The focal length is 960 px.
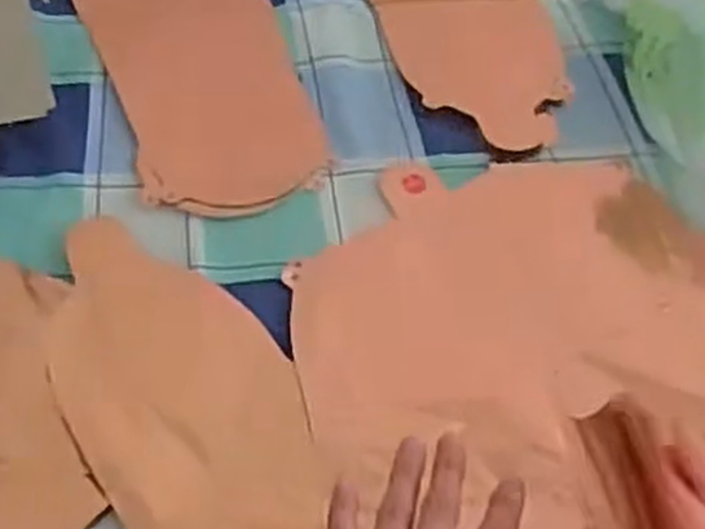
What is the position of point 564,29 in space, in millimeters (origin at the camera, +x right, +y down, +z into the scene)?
(157, -177, 717)

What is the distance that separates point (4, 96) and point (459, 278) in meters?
0.32

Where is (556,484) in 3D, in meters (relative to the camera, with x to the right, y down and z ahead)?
(0.101, 0.108, 0.504)

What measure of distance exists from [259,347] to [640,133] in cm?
30.0

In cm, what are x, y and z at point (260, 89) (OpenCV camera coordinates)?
(-6.4, -12.2, 65.8)

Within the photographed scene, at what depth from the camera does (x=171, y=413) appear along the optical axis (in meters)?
0.50

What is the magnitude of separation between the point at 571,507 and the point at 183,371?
20.6 cm

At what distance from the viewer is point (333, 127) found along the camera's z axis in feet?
2.09

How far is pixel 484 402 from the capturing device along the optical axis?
52.7 centimetres

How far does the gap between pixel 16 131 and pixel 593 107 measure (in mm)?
388

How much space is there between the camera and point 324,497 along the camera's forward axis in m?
0.49

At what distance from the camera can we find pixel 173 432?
0.49 meters

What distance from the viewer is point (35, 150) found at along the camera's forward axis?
1.985ft

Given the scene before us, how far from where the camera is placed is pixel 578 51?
2.296 feet

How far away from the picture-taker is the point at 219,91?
65.4cm

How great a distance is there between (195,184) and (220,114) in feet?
0.21

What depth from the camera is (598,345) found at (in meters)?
0.55

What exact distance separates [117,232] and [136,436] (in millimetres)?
135
